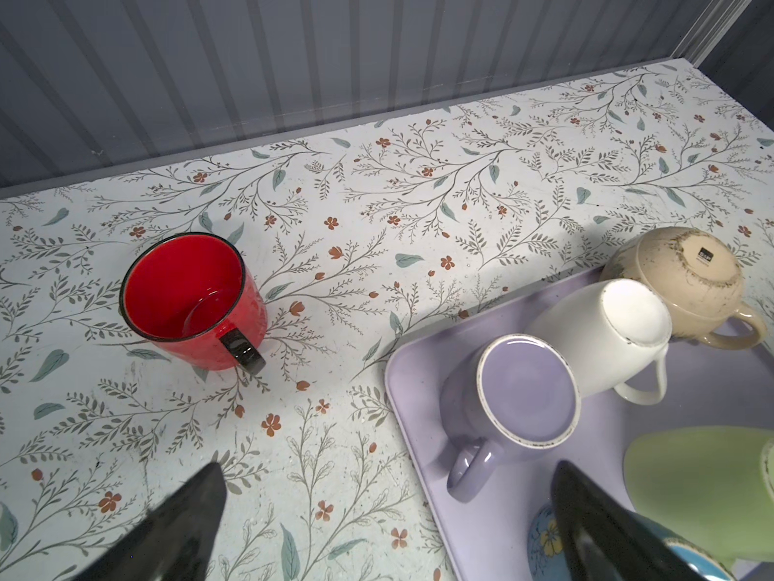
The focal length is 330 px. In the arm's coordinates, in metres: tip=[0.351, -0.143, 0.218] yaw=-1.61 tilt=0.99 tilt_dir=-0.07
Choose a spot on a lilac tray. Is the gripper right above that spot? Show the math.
Lilac tray: at (726, 387)
Where the gripper would land: (375, 491)
Gap right in the picture ≈ 0.351 m
Gap up in the picture ≈ 0.081 m
Picture right, in the arm's axes = (cos(yaw), sin(yaw)) = (cos(-1.61), sin(-1.61)) = (-0.039, -0.999)
Picture up, in the arm's axes = (-sin(yaw), cos(yaw)) = (0.999, -0.039)
Move = gap right × picture right + gap up × picture up = 0.351 × (-0.039, -0.999) + 0.081 × (0.999, -0.039) = (0.067, -0.354) m
New position = tip + move = (0.351, -0.143) + (0.067, -0.354) = (0.418, -0.497) m
Distance to move = √(0.067² + (-0.354)²) = 0.360 m
Lined up (within 0.02 m)? 0.360 ≥ 0.02, so no
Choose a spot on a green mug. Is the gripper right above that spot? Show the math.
Green mug: at (749, 490)
Where the gripper would land: (375, 491)
Gap right in the picture ≈ 0.231 m
Gap up in the picture ≈ -0.004 m
Picture right, in the arm's axes = (cos(yaw), sin(yaw)) = (cos(-1.61), sin(-1.61)) = (-0.039, -0.999)
Picture up, in the arm's axes = (-sin(yaw), cos(yaw)) = (0.999, -0.039)
Move = gap right × picture right + gap up × picture up = 0.231 × (-0.039, -0.999) + (-0.004) × (0.999, -0.039) = (-0.013, -0.231) m
New position = tip + move = (0.351, -0.143) + (-0.013, -0.231) = (0.338, -0.374) m
Distance to move = √((-0.013)² + (-0.231)²) = 0.231 m
Lined up (within 0.02 m)? 0.231 ≥ 0.02, so no
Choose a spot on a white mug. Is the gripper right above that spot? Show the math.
White mug: at (606, 326)
Where the gripper would land: (375, 491)
Gap right in the picture ≈ 0.163 m
Gap up in the picture ≈ 0.093 m
Picture right, in the arm's axes = (cos(yaw), sin(yaw)) = (cos(-1.61), sin(-1.61)) = (-0.039, -0.999)
Picture up, in the arm's axes = (-sin(yaw), cos(yaw)) = (0.999, -0.039)
Move = gap right × picture right + gap up × picture up = 0.163 × (-0.039, -0.999) + 0.093 × (0.999, -0.039) = (0.087, -0.166) m
New position = tip + move = (0.351, -0.143) + (0.087, -0.166) = (0.438, -0.309) m
Distance to move = √(0.087² + (-0.166)²) = 0.187 m
Lined up (within 0.02 m)? 0.187 ≥ 0.02, so no
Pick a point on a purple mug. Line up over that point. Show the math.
Purple mug: at (509, 399)
Where the gripper would land: (375, 491)
Gap right in the picture ≈ 0.090 m
Gap up in the picture ≈ 0.050 m
Picture right, in the arm's axes = (cos(yaw), sin(yaw)) = (cos(-1.61), sin(-1.61)) = (-0.039, -0.999)
Picture up, in the arm's axes = (-sin(yaw), cos(yaw)) = (0.999, -0.039)
Move = gap right × picture right + gap up × picture up = 0.090 × (-0.039, -0.999) + 0.050 × (0.999, -0.039) = (0.046, -0.092) m
New position = tip + move = (0.351, -0.143) + (0.046, -0.092) = (0.397, -0.235) m
Distance to move = √(0.046² + (-0.092)²) = 0.103 m
Already lined up (within 0.02 m)? 0.103 ≥ 0.02, so no
